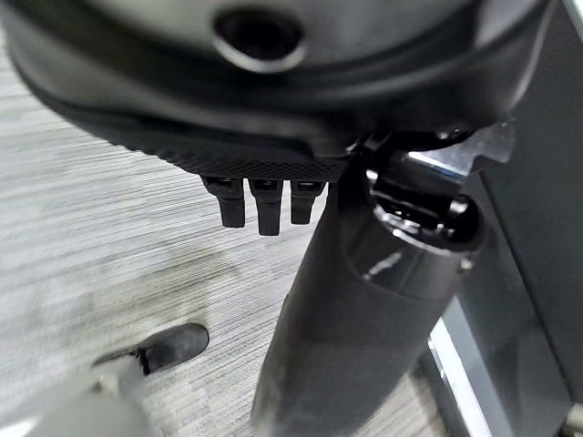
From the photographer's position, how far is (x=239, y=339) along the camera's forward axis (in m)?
0.599

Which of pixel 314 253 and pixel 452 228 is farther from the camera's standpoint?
pixel 314 253

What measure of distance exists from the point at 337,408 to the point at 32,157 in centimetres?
70.7

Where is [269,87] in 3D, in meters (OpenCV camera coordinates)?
(-0.007, -0.026, 0.052)

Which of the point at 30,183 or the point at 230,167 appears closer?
the point at 230,167

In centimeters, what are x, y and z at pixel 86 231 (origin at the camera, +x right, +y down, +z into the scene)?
(-42.1, 0.5, 53.1)

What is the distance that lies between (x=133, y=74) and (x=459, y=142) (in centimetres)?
7.3

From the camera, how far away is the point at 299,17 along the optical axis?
4.3cm

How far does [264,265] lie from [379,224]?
0.595m

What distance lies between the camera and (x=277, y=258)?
66.0 centimetres

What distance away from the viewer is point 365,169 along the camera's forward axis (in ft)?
0.245

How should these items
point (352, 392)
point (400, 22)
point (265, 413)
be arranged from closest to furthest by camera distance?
point (400, 22) < point (352, 392) < point (265, 413)

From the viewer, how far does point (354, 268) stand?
0.074 meters

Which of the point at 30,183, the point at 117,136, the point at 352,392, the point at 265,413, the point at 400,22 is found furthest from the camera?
the point at 30,183

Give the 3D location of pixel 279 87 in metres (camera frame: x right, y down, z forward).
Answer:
(-0.005, -0.026, 0.052)

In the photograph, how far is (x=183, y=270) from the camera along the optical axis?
582 mm

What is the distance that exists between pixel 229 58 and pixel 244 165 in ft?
0.113

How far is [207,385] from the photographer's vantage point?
56.1cm

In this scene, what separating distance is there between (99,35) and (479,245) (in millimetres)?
85

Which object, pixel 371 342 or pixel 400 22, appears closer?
pixel 400 22

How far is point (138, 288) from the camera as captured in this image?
54.7cm

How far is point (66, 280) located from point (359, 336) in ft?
2.053

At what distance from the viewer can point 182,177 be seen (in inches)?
24.12
